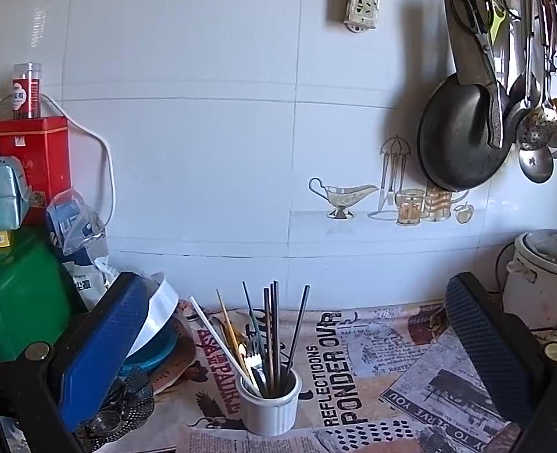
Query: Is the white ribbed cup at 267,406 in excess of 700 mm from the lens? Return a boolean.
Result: false
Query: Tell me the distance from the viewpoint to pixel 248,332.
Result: about 721 mm
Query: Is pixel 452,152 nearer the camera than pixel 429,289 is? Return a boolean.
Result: true
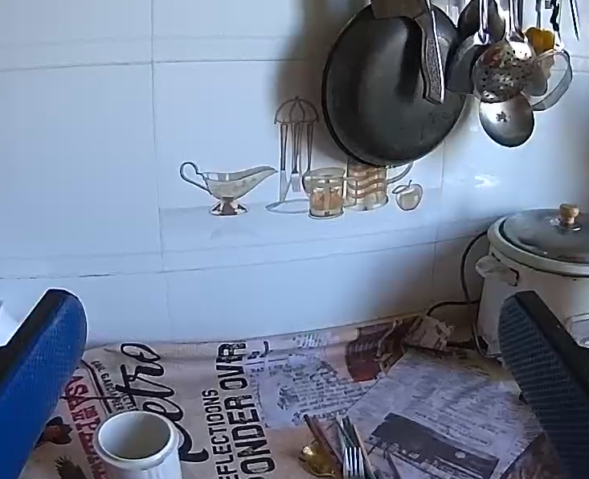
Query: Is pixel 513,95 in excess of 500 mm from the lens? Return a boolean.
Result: true
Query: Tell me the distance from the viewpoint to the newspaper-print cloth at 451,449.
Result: about 582 mm
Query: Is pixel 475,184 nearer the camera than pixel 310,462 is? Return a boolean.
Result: false
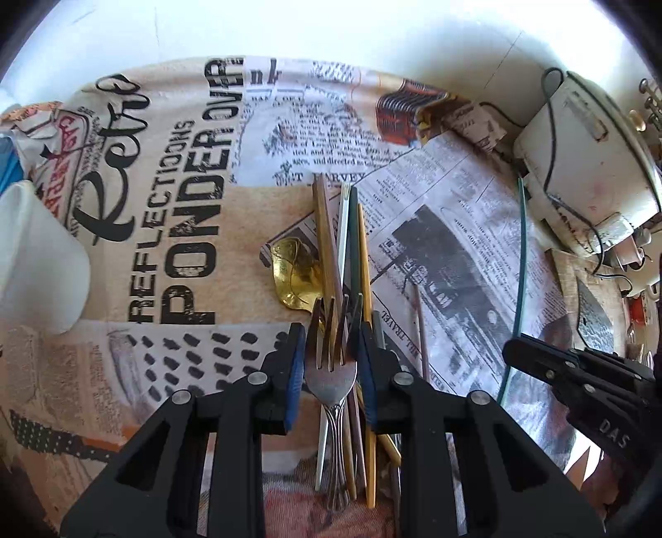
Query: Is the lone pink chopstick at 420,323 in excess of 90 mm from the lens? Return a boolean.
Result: true
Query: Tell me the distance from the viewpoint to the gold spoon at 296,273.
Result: about 164 mm
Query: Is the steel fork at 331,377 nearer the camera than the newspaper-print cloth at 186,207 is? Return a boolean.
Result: true
